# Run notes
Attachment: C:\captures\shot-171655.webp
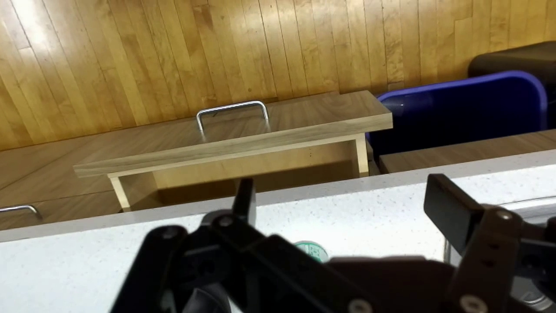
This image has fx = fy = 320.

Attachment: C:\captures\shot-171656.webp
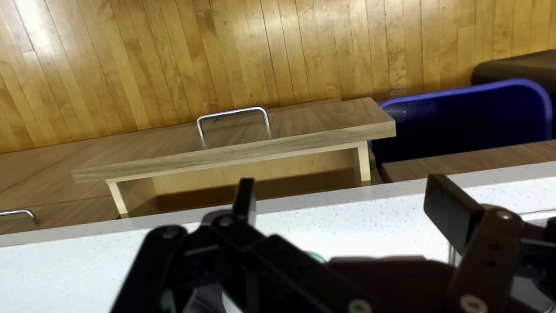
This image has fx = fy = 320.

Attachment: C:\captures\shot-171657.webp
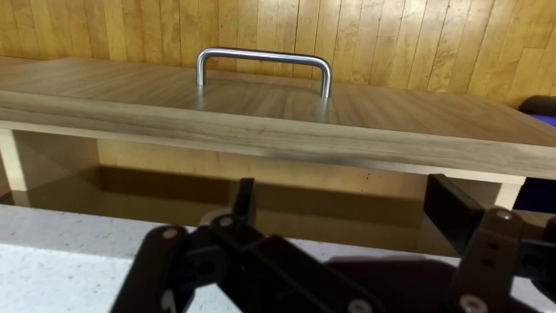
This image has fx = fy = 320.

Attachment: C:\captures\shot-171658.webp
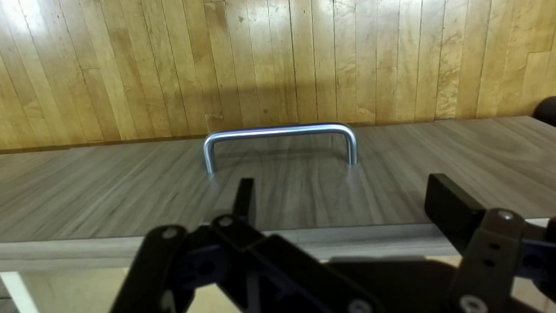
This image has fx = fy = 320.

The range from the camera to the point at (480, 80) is 0.90 m.
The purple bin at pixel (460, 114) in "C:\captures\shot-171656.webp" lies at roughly 0.71 m from the camera.
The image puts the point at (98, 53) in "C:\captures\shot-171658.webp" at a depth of 0.93 m.
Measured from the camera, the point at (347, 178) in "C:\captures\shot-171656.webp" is 0.52 m away.
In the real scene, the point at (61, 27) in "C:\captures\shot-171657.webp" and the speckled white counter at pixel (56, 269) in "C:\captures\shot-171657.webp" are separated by 1.06 m, point to point.
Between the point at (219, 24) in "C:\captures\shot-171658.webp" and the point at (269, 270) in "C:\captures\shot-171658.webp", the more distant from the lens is the point at (219, 24) in "C:\captures\shot-171658.webp".
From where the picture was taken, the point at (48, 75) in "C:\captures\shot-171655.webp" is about 1.22 m away.
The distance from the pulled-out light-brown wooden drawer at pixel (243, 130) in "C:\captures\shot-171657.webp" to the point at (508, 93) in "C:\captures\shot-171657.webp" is 1.03 m.
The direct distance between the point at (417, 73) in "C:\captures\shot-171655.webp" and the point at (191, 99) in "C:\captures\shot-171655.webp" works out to 0.84 m.
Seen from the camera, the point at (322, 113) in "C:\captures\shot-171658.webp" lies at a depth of 0.96 m.
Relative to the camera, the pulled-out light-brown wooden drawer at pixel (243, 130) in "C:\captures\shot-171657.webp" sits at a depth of 0.20 m.
